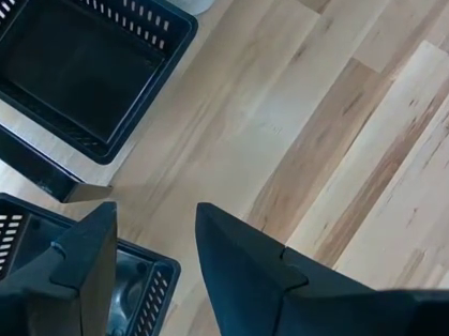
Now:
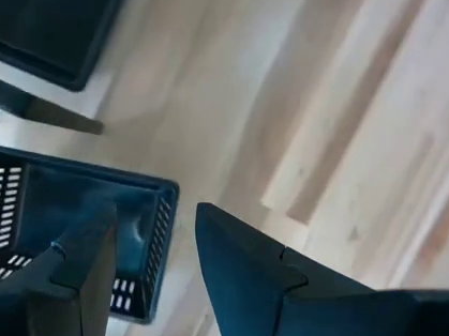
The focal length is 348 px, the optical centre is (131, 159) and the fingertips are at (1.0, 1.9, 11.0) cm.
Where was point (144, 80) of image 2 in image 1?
[159, 150]
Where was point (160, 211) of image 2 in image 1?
[155, 283]
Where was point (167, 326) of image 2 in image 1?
out of view
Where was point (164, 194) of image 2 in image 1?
[161, 268]
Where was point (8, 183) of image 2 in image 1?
[7, 230]
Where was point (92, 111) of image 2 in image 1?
[108, 178]
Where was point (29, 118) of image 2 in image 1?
[65, 201]
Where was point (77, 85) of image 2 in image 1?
[107, 159]
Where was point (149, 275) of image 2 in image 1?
out of view
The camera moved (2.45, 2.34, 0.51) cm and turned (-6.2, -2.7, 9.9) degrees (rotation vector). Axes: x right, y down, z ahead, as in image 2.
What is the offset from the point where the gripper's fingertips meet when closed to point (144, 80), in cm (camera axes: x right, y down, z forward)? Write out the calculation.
Match in image 1: (159, 150)
Lens distortion: small
With the camera's turn undone = (159, 150) rotated by (6.2, 2.7, -9.9) degrees = (171, 106)
Parallax in x = 171 - 144 = 27 px
Pixels from centre = 171 - 131 = 40 px
Depth = (focal length * move right - pixels from centre * move ahead) / parallax = (348 * 2.45 - 40 * 0.51) / 27 = (852.6 - 20.4) / 27 = 832.2 / 27 = 30.8 cm
Right of the camera = (x - centre x) * depth / focal length = (144 - 131) * 30.8 / 348 = 1.2 cm
Down from the camera = (y - centre y) * depth / focal length = (80 - 159) * 30.8 / 348 = -7.0 cm
From the fingertips = (right, down, depth) - fingertips = (1.2, -7.0, 30.8) - (1.0, 1.9, 11.0) = (0.2, -8.9, 19.8) cm
Between the fingers? no
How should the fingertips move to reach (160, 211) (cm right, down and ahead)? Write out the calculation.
Match in image 1: (155, 283)
Lens distortion: small
With the camera's turn undone = (155, 283) rotated by (6.2, 2.7, -9.9) degrees = (188, 236)
Parallax in x = 188 - 160 = 28 px
Pixels from centre = 188 - 131 = 57 px
Depth = (focal length * move right - pixels from centre * move ahead) / parallax = (348 * 2.45 - 57 * 0.51) / 28 = (852.6 - 29.07) / 28 = 823.53 / 28 = 29.4 cm
Right of the camera = (x - centre x) * depth / focal length = (160 - 131) * 29.4 / 348 = 2.4 cm
Down from the camera = (y - centre y) * depth / focal length = (211 - 159) * 29.4 / 348 = 4.4 cm
From the fingertips = (right, down, depth) - fingertips = (2.4, 4.4, 29.4) - (1.0, 1.9, 11.0) = (1.4, 2.5, 18.4) cm
Between the fingers? no
